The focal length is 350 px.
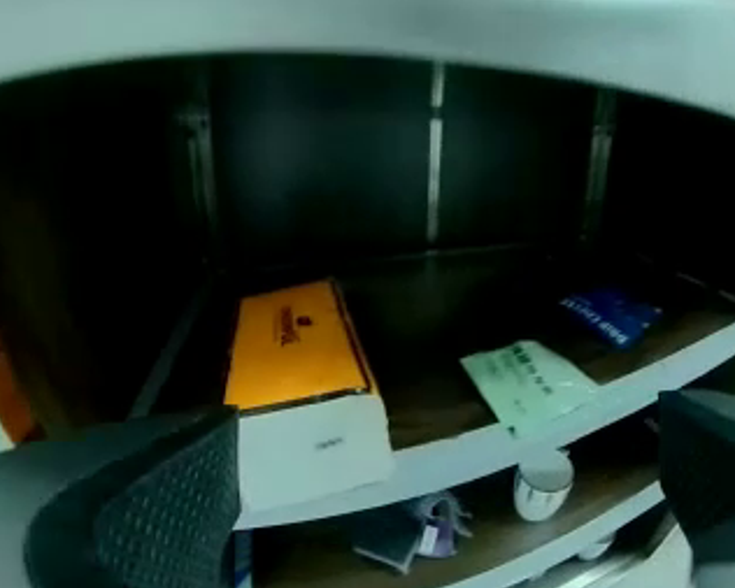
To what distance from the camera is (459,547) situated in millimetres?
389

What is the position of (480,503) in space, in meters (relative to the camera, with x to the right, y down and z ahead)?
(0.137, 0.287, 0.433)

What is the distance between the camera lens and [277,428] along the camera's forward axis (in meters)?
0.214

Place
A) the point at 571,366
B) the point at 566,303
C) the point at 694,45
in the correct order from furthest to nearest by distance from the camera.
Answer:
the point at 566,303 > the point at 571,366 > the point at 694,45

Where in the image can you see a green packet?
[529,384]

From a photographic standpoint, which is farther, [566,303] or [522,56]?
[566,303]

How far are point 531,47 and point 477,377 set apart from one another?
258mm

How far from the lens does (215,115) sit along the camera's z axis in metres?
0.451

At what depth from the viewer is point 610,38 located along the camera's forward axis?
9.2 cm

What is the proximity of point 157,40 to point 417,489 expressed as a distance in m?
0.269

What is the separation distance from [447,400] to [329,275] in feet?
0.939

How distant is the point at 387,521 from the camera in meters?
0.412

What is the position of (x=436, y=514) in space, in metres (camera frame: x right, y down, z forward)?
(0.071, 0.269, 0.396)

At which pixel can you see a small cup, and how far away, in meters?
(540,491), 0.368 meters

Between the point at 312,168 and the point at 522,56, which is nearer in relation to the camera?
the point at 522,56

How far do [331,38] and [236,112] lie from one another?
0.440 m

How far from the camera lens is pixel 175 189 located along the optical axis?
1.508 ft

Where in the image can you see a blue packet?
[610, 319]

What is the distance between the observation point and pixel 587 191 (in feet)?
1.879

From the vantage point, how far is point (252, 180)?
1.635 ft
